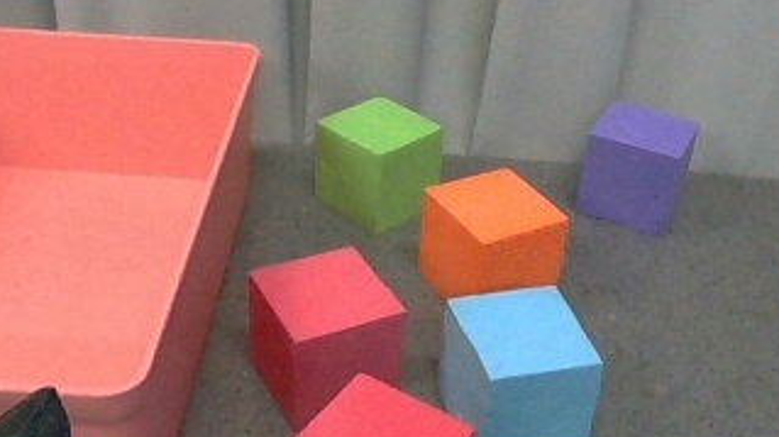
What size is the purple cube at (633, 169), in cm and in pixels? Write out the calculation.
Physical size ≈ 7.7 cm
Opposite edges: (620, 221), (650, 110)
Size in pixels = √((650 - 620)² + (221 - 110)²) = 115 px
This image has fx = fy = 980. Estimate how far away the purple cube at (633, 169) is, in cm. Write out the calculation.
Depth = focal length · physical size / size in pixels = 980 · 7.7 / 115 = 65.6 cm
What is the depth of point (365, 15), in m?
0.67
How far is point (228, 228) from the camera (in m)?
0.56
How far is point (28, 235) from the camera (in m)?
0.61
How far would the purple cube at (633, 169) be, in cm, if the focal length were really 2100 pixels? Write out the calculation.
Depth = focal length · physical size / size in pixels = 2100 · 7.7 / 115 = 140.6 cm
